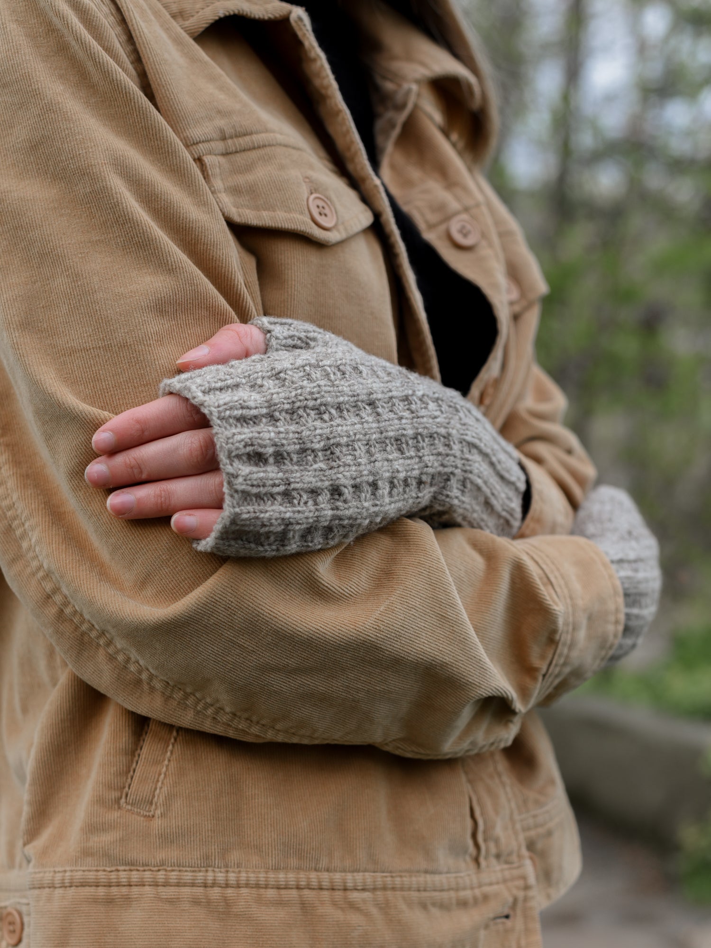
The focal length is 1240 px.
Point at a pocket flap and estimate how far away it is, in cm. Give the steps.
Position in the image: (282, 190)
Opposite edges: (199, 164), (371, 219)
Size in pixels = √((371 - 199)² + (219 - 164)²) = 181 px
Actual size ≈ 9.1 cm
Distance = focal length · actual size / size in pixels = 1240 · 9.1 / 181 = 62.3 cm
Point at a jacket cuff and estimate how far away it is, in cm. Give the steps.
Position in the image: (578, 608)
Opposite edges: (576, 536), (578, 684)
Size in pixels = √((578 - 576)² + (684 - 536)²) = 148 px
Actual size ≈ 8.1 cm
Distance = focal length · actual size / size in pixels = 1240 · 8.1 / 148 = 67.9 cm
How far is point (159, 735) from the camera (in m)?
0.605
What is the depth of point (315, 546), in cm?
57.1
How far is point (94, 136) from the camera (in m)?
0.568
